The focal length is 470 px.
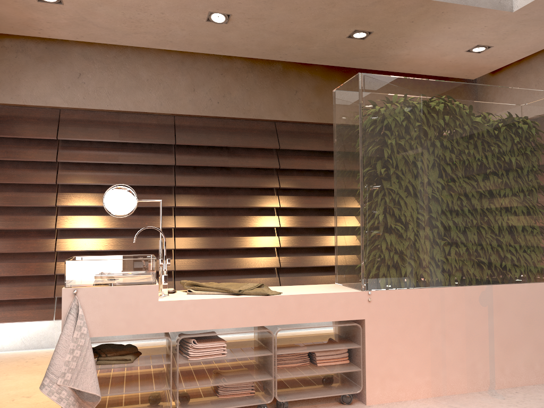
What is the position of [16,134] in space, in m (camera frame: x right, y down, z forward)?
(-2.11, -0.57, 3.89)

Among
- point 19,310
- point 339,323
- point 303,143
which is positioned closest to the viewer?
point 339,323

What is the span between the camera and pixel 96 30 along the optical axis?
3.68m

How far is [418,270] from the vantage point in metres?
2.65

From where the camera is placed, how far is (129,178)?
415 centimetres

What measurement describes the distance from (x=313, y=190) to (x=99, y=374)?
278cm

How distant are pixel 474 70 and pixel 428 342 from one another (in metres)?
3.15

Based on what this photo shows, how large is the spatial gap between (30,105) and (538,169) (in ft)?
12.8

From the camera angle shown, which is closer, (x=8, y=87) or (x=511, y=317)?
(x=511, y=317)

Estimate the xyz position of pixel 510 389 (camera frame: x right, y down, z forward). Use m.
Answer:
(1.40, 1.09, 2.76)

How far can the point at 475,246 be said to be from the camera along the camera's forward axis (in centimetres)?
277

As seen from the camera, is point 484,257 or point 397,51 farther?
point 397,51

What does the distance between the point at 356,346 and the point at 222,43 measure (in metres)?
2.70

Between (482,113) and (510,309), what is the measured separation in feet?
3.89

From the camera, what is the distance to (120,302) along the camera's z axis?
2200mm

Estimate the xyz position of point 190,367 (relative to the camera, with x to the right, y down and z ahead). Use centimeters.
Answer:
(-45, 89, 258)

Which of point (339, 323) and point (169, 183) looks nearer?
point (339, 323)

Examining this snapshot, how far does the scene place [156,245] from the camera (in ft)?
13.7

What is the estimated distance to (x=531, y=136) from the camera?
2.92 metres

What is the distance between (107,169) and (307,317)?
251 cm

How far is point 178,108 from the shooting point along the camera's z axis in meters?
4.34

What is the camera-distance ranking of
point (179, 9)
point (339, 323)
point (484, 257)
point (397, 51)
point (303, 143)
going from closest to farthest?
point (339, 323)
point (484, 257)
point (179, 9)
point (397, 51)
point (303, 143)

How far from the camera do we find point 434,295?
267cm
